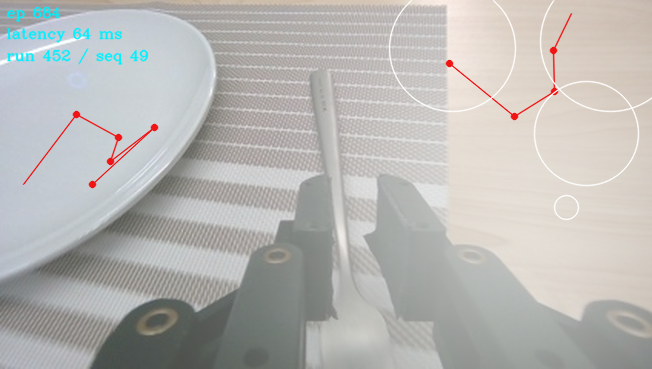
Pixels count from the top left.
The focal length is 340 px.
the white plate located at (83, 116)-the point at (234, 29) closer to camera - the white plate located at (83, 116)
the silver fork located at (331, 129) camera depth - 163 mm
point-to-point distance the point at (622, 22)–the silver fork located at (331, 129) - 189 mm
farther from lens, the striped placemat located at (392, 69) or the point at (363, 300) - the striped placemat located at (392, 69)
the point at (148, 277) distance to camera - 133 mm
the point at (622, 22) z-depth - 197 mm
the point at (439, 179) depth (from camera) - 146 mm
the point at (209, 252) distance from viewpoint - 137 mm
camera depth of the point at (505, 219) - 133 mm
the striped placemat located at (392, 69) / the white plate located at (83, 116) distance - 181 mm
